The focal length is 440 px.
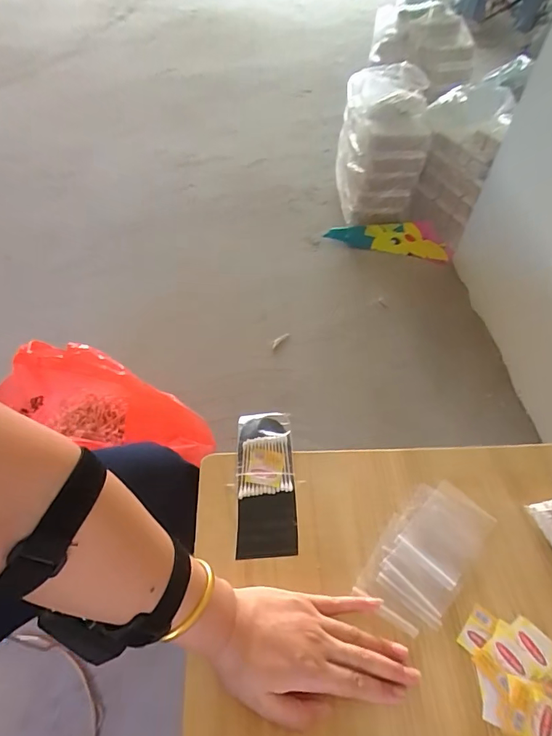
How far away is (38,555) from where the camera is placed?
239 mm

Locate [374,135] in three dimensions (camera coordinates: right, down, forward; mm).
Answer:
(324, -759, 1436)

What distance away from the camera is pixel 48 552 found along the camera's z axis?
9.50 inches

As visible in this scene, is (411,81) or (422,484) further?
(411,81)

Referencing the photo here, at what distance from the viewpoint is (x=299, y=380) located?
1.240 metres

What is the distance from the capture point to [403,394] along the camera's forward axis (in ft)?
4.015

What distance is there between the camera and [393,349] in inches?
49.79

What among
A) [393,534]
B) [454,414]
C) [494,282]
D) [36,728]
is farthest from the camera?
[494,282]

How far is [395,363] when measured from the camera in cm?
125.5

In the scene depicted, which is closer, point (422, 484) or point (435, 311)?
point (422, 484)

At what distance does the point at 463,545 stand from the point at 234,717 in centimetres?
27.1

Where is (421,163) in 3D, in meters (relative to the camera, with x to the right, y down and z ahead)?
(0.492, -0.692, 1.482)

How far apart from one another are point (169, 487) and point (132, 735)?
0.529 metres

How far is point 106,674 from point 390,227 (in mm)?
1539

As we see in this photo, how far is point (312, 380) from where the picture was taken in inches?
48.72

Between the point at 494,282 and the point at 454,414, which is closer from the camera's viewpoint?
the point at 454,414

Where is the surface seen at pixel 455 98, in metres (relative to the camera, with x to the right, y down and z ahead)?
(0.578, -0.867, 1.412)

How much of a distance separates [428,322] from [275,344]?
1.499ft

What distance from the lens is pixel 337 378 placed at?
1.231 metres

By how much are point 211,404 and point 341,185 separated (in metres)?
1.037

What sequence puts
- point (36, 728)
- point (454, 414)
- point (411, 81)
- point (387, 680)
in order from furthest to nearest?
1. point (411, 81)
2. point (454, 414)
3. point (36, 728)
4. point (387, 680)

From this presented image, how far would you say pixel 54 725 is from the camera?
0.742 m

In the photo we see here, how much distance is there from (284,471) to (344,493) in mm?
74
